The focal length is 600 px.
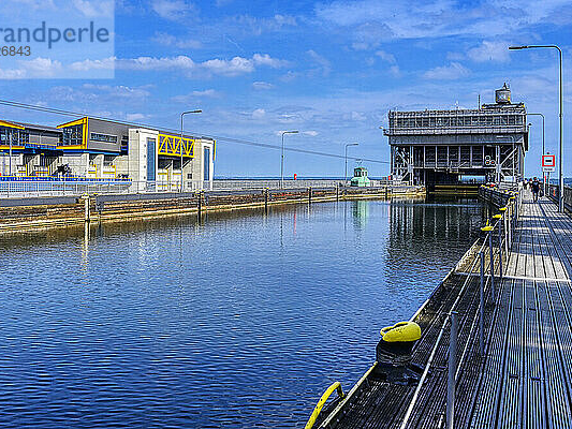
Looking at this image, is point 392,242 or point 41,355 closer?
point 41,355

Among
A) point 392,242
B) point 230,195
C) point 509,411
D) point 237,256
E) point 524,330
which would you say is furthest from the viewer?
point 230,195

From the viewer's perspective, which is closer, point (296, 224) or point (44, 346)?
point (44, 346)

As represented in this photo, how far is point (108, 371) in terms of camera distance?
12.0 metres

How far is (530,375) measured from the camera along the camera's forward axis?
31.0 feet

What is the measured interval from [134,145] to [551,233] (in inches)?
2157

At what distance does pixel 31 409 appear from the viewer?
32.9 feet

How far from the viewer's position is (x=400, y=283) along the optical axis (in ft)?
71.3

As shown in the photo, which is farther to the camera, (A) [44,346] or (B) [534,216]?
(B) [534,216]

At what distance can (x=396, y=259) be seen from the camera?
28431mm

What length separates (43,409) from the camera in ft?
33.0

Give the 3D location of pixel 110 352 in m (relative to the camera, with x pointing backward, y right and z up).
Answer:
(-13.20, -3.89, -3.05)

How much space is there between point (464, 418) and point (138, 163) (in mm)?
69656

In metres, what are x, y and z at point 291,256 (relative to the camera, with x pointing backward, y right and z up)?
(-28.90, 0.26, -2.04)

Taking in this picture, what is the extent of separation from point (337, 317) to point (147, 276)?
928 centimetres

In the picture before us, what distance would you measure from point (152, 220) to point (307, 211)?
68.5ft

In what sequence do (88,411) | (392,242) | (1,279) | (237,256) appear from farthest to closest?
(392,242) → (237,256) → (1,279) → (88,411)

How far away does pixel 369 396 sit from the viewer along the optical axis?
349 inches

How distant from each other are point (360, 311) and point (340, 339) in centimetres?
305

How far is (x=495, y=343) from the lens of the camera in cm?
1121

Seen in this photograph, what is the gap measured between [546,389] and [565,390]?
0.26 metres

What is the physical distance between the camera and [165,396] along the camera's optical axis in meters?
10.7

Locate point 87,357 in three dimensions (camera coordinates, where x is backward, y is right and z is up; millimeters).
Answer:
(-12805, -4262, -3076)
